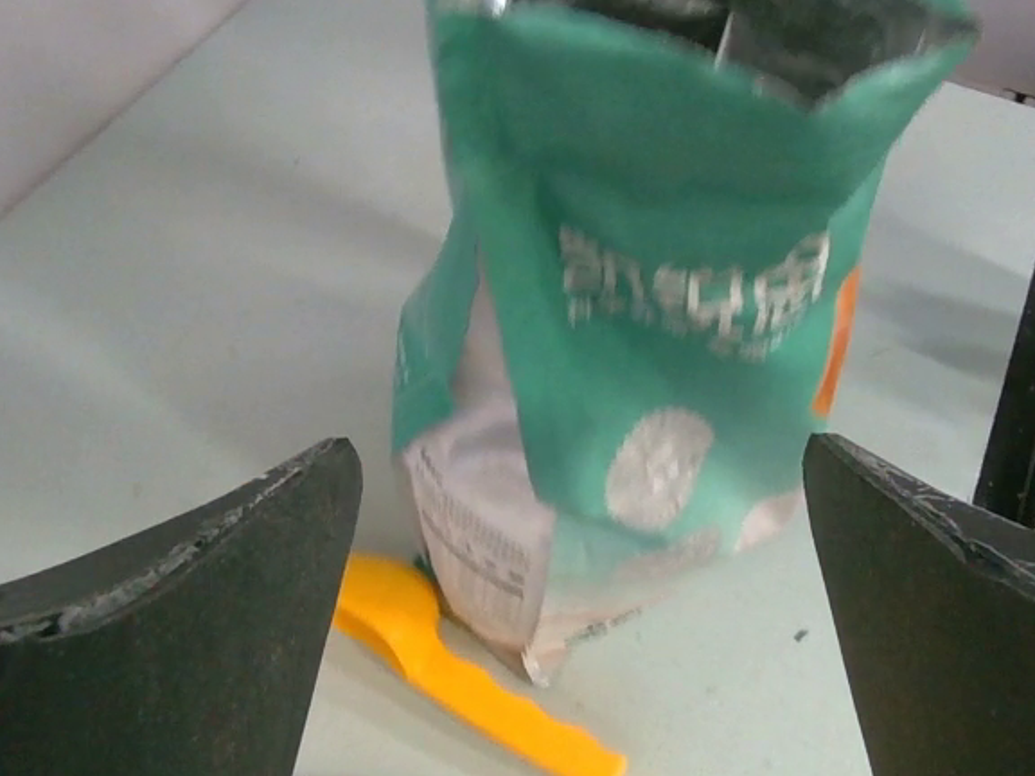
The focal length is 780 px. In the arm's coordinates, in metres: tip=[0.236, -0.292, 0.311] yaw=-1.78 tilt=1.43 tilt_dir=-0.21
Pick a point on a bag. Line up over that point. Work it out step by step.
Bag: at (622, 335)
Where the gripper would land: (596, 693)
Offset right in the image ~ 0.010 m
Offset up in the image ~ 0.037 m
Image right, in the arm's axes = (cos(yaw), sin(yaw)) = (cos(-1.78), sin(-1.78)) = (-0.208, -0.978)
Image up, in the arm's axes = (-sin(yaw), cos(yaw)) = (0.978, -0.208)
Move = offset right * image right + offset up * image up = 0.010 * (-0.208, -0.978) + 0.037 * (0.978, -0.208) = (0.034, -0.017) m
New position = tip + move = (0.236, -0.292) + (0.034, -0.017) = (0.270, -0.309) m
Distance to move = sqrt(0.034**2 + (-0.017)**2) = 0.038 m
Lined up already (within 0.02 m)? 0.038 >= 0.02, so no
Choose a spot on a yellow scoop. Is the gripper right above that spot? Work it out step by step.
Yellow scoop: at (389, 604)
Where the gripper would land: (596, 693)
Offset right in the image ~ -0.105 m
Offset up in the image ~ 0.036 m
Image right, in the arm's axes = (cos(yaw), sin(yaw)) = (cos(-1.78), sin(-1.78)) = (-0.208, -0.978)
Image up, in the arm's axes = (-sin(yaw), cos(yaw)) = (0.978, -0.208)
Move = offset right * image right + offset up * image up = -0.105 * (-0.208, -0.978) + 0.036 * (0.978, -0.208) = (0.057, 0.095) m
New position = tip + move = (0.236, -0.292) + (0.057, 0.095) = (0.293, -0.197) m
Distance to move = sqrt(0.057**2 + 0.095**2) = 0.111 m
Lined up (within 0.02 m)? 0.111 >= 0.02, so no
